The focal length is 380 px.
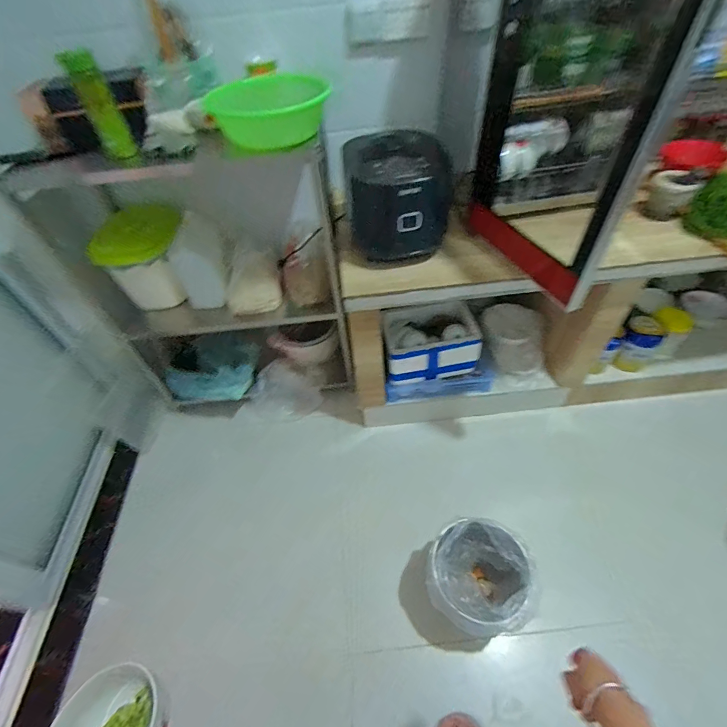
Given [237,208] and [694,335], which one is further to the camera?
[694,335]

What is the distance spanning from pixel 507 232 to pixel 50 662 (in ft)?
6.756

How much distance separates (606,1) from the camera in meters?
0.914

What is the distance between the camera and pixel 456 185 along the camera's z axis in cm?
100.6

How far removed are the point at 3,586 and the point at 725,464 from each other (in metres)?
2.877

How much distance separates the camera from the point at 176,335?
62.62 inches

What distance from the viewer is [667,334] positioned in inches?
56.43

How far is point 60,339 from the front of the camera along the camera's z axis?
120.0 centimetres

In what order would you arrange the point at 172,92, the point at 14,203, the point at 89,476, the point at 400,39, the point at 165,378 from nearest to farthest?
the point at 172,92 → the point at 400,39 → the point at 14,203 → the point at 89,476 → the point at 165,378

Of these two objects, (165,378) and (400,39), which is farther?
(165,378)

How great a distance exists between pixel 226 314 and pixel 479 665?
1.447m

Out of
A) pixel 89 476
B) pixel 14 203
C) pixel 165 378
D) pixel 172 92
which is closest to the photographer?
pixel 172 92

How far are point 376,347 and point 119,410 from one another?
1.129 meters

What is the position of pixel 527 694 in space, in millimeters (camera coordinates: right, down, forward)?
(444, 895, 1030)

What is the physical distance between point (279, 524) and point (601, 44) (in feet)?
6.286

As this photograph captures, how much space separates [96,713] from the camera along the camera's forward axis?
40.3 centimetres

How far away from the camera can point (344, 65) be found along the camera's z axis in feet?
3.829

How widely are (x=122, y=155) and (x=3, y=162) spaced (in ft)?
1.365

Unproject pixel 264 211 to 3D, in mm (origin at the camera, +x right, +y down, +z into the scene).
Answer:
(-350, -534, 1341)

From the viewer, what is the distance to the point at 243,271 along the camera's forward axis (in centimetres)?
139.5

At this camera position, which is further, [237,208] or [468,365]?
[468,365]

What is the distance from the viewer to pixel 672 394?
161.8 cm

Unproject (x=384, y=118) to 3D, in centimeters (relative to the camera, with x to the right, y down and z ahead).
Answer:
(7.0, -80.6, 125.4)
